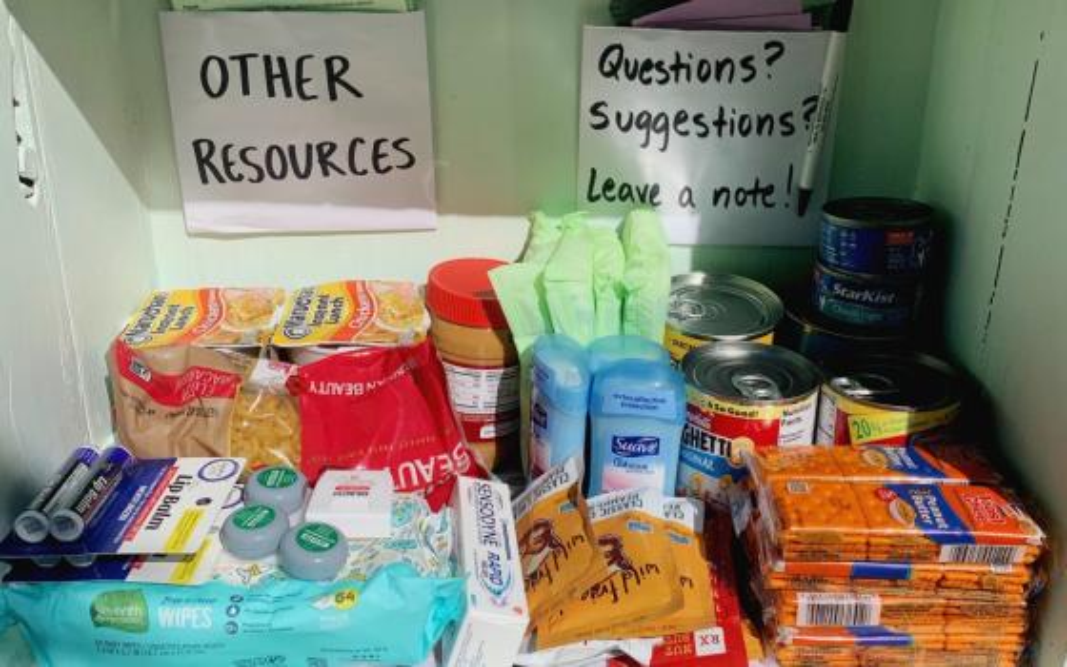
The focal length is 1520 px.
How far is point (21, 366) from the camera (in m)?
0.773
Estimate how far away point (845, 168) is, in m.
0.949
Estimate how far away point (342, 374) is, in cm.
85.3
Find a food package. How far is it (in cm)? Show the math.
Location: (894, 523)
Endpoints: (761, 515), (1043, 534)
Size in the image = √((1043 − 761)² + (534 − 515)²) = 283 px
Real size ≈ 13.9 cm
Distance = focal length × real size ÷ size in the image = 1520 × 13.9 ÷ 283 = 74.7 cm
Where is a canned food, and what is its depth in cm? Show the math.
Location: (742, 412)
Endpoints: (679, 492), (791, 351)
Size in the image = √((791 − 679)² + (492 − 351)²) = 180 px
Real size ≈ 9.8 cm
Distance = focal length × real size ÷ size in the image = 1520 × 9.8 ÷ 180 = 82.8 cm
